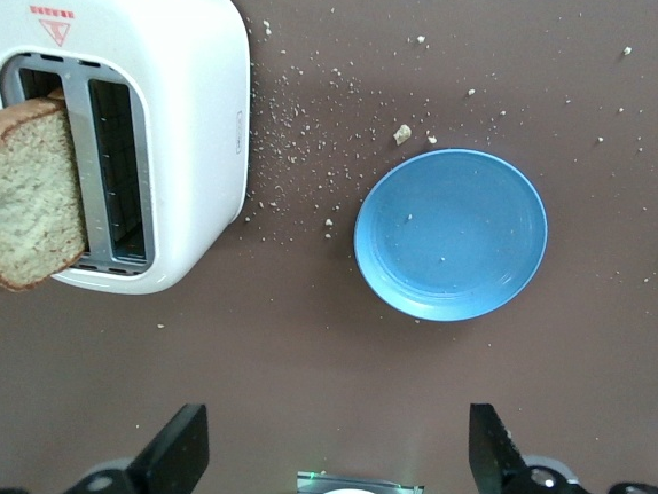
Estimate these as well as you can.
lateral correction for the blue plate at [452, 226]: right
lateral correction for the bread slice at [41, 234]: left
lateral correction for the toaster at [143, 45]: left
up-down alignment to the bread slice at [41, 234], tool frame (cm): up 6
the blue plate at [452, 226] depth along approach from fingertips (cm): 31
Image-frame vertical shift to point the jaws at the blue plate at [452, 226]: up
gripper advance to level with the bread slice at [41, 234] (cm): 13
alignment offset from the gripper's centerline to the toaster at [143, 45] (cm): left 12 / up 17
